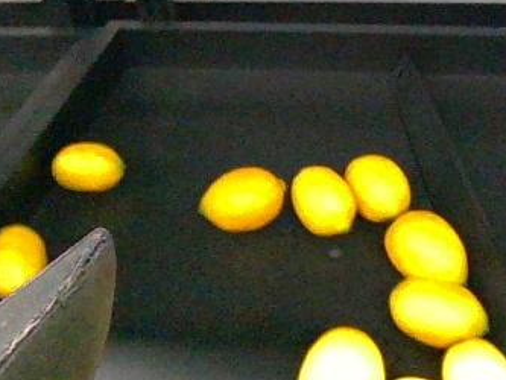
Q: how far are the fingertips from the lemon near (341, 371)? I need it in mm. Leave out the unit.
388
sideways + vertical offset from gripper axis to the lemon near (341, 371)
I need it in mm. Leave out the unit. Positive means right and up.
[12, -319]
